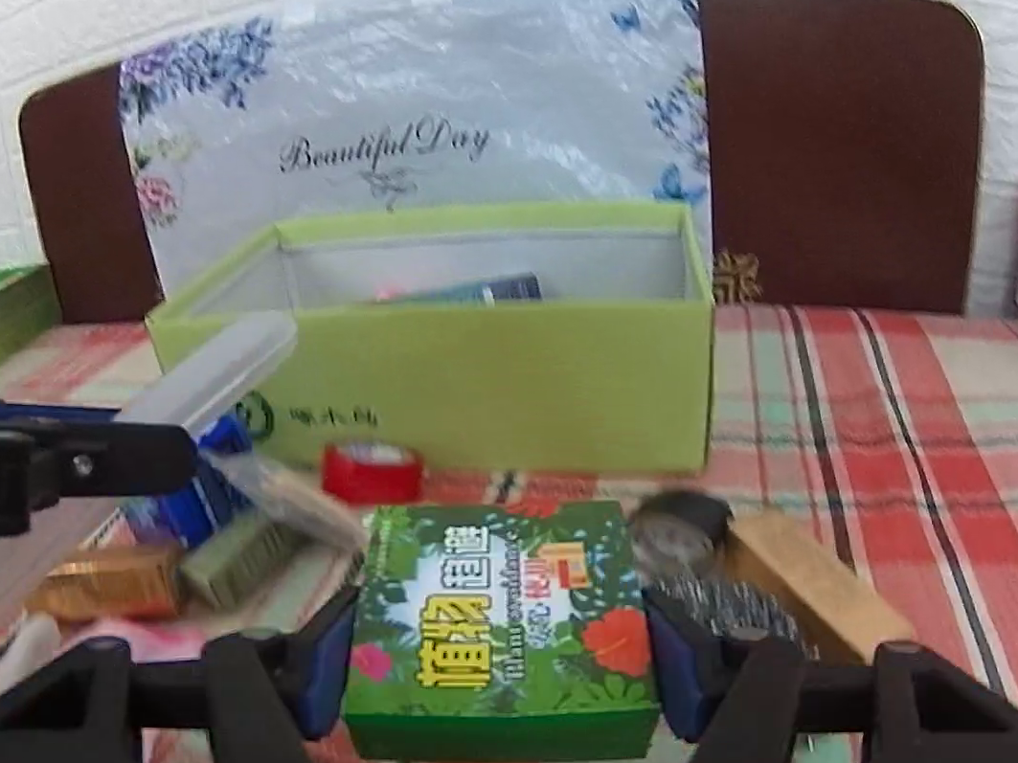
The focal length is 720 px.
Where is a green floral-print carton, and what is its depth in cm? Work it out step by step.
Location: (499, 627)
Opposite edges: (354, 633), (645, 629)
Span in the image = √((645 - 354)² + (633 - 629)²) = 291 px
True span ≈ 5.2 cm
Depth = focal length · true span / span in the image = 720 · 5.2 / 291 = 12.9 cm
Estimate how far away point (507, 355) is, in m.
0.304
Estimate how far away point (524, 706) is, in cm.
10.9
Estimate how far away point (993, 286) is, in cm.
45.9
